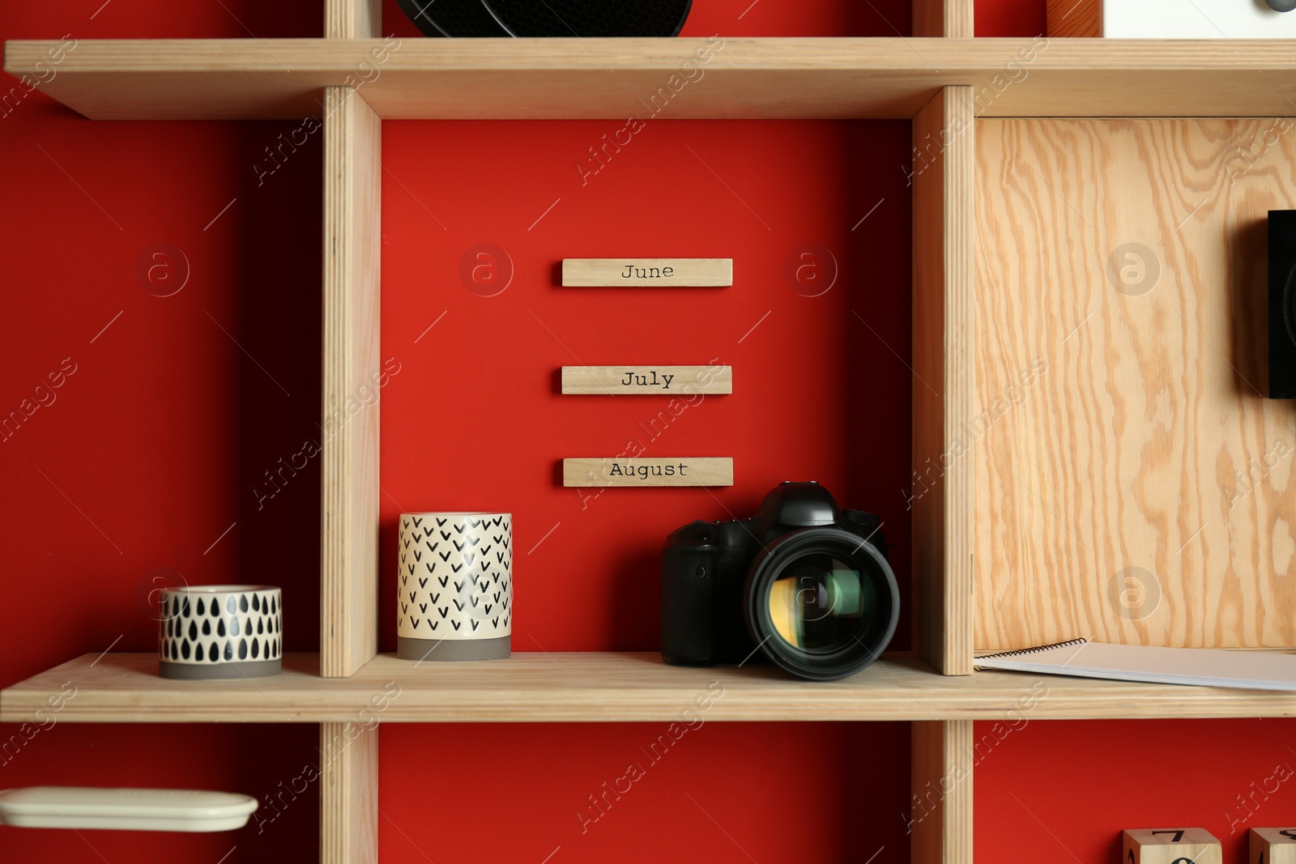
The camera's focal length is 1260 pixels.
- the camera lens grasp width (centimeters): 8.9
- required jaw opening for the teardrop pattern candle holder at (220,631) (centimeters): 7.5
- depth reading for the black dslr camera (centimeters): 76.6
